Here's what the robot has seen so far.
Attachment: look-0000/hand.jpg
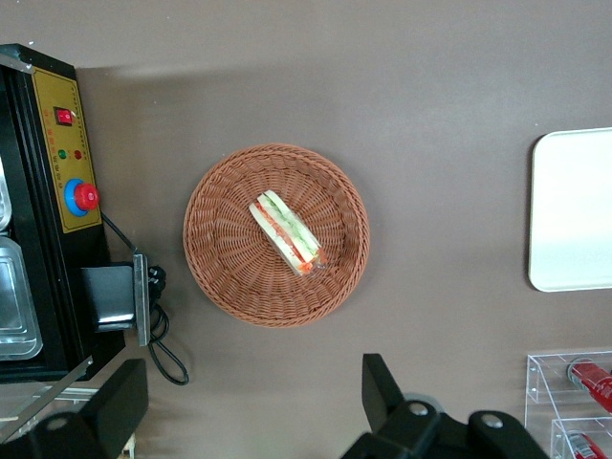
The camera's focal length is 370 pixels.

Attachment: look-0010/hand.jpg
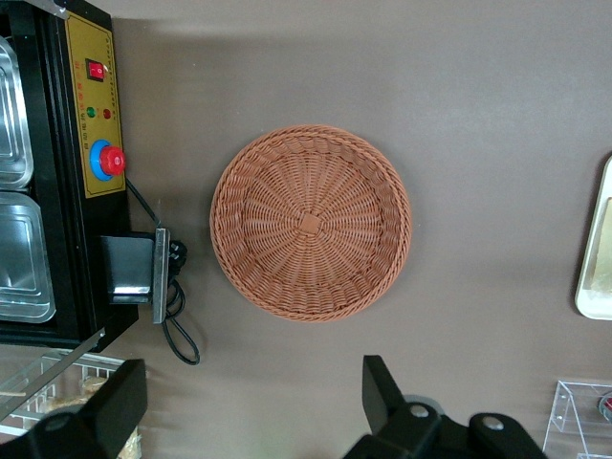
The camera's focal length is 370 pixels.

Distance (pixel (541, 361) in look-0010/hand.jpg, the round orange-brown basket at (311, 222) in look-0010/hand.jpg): 17.7 inches
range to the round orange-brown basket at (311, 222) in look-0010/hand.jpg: 22.6 inches
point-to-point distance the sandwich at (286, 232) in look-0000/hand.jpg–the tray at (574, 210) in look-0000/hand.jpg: 18.7 inches
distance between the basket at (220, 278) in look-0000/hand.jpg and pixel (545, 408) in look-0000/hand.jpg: 25.1 inches
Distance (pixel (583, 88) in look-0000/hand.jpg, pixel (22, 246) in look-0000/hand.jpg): 33.8 inches
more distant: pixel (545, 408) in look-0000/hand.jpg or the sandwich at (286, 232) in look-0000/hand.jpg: pixel (545, 408) in look-0000/hand.jpg
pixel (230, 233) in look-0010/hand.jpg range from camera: 22.5 inches
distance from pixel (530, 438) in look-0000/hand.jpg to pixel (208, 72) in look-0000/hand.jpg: 24.5 inches
